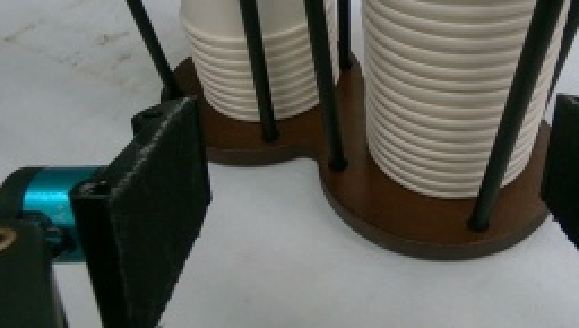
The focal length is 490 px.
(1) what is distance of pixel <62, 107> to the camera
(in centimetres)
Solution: Around 28.9 cm.
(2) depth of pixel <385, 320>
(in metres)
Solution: Somewhere near 0.172 m.
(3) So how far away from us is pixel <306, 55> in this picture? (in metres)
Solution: Close to 0.220 m.
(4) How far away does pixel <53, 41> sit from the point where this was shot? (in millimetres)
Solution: It's 346 mm away.
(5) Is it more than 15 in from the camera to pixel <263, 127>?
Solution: nope
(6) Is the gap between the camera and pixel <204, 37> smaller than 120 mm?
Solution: nope
